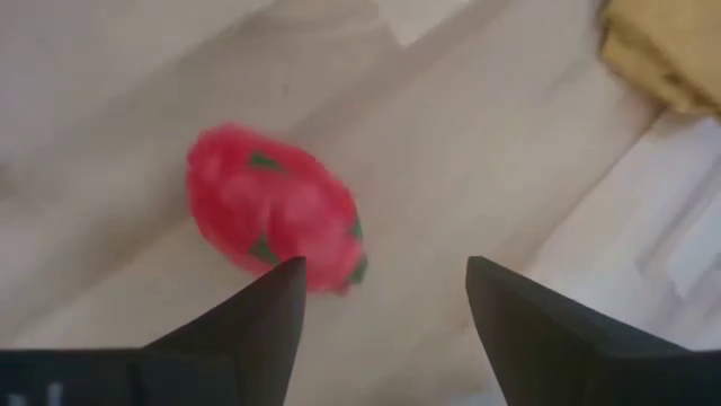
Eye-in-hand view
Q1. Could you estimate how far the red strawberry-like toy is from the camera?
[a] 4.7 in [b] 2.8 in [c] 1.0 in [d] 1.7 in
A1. a

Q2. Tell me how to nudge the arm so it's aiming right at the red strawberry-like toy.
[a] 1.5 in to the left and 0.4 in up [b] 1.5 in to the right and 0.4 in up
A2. a

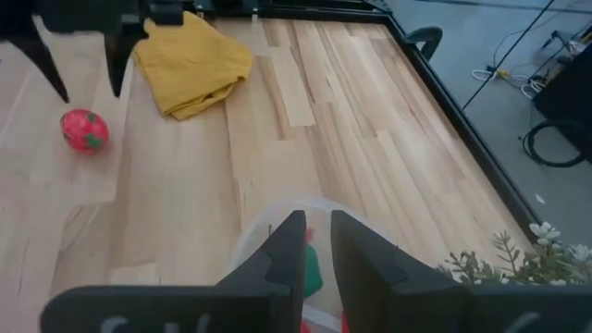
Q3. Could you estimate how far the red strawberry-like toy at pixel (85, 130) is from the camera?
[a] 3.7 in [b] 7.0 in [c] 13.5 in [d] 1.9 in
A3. c

